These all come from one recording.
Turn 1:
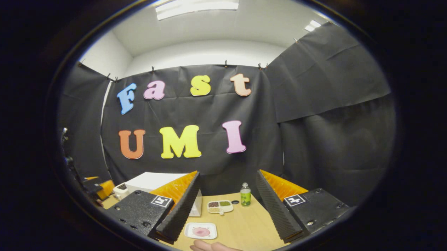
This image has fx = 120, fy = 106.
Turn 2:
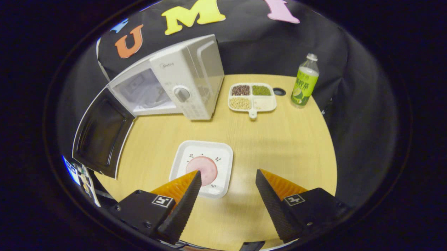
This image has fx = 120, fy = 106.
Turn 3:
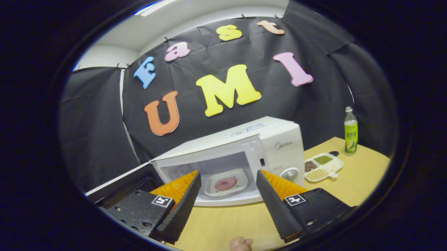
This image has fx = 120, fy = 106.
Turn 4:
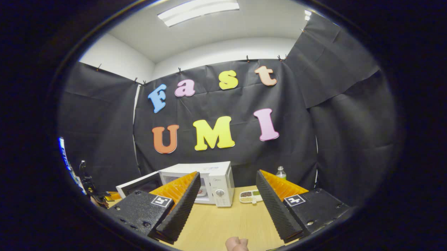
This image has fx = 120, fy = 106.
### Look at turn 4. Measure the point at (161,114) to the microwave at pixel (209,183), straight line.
Around 917 mm.

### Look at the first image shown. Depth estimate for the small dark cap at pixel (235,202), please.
Around 595 mm.

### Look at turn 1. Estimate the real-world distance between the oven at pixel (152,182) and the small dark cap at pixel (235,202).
Around 555 mm.

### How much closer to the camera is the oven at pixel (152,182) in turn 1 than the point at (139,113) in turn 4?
557 mm.

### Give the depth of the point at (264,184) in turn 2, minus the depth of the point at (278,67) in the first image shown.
-768 mm.

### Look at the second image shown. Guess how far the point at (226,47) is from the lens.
Around 416 mm.

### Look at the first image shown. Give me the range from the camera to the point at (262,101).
Around 1028 mm.

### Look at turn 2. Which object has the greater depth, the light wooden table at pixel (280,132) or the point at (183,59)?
The light wooden table at pixel (280,132).

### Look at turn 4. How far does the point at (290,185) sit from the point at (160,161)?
Around 1123 mm.

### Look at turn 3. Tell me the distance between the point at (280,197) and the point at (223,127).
Around 567 mm.

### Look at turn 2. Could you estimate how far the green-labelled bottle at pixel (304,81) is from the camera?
Around 216 mm.

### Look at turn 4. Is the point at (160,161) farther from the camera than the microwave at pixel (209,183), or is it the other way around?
The point at (160,161).

